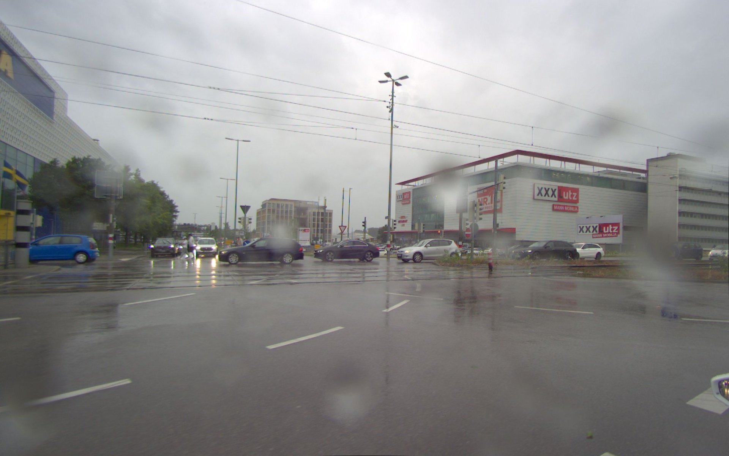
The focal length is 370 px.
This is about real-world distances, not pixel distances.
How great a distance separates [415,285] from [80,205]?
47350mm

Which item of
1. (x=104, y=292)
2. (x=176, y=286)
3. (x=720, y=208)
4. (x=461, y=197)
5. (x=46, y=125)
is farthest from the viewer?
(x=46, y=125)

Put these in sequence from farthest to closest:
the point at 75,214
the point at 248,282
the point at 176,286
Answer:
the point at 75,214 > the point at 248,282 > the point at 176,286

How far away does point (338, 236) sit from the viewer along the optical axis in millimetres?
37010

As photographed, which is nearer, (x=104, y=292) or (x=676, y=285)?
(x=104, y=292)

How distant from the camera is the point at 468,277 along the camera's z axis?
70.6 ft

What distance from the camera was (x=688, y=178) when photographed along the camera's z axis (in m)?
13.7

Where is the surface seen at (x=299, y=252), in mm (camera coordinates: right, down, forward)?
(-3724, 1146, 20477)

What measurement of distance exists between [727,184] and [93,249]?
92.4 feet

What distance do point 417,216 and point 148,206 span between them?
60.3 m

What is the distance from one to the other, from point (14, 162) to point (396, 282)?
187 feet

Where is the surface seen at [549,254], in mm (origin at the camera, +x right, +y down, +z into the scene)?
(12119, 1518, 24802)

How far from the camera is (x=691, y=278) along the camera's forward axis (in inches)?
533

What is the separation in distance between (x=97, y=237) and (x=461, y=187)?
25832mm

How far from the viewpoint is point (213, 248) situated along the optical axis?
32.9m

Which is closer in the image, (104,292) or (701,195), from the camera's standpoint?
(104,292)

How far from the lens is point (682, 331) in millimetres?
13712

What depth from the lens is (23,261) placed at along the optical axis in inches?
560

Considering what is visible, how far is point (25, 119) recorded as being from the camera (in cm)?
6544

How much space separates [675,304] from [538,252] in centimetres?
1231

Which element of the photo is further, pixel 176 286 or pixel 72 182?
pixel 72 182

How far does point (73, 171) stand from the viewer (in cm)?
4157

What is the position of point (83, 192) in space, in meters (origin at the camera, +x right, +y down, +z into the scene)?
(-31.71, -4.15, 41.81)
